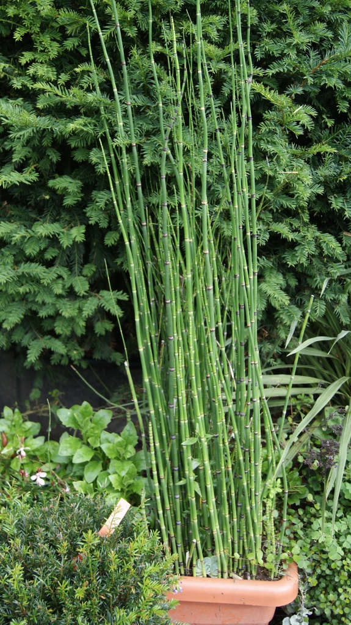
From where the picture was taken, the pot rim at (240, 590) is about 126 cm away.
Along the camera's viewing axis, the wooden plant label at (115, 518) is 119 cm out.
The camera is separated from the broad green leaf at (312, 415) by 145 cm.
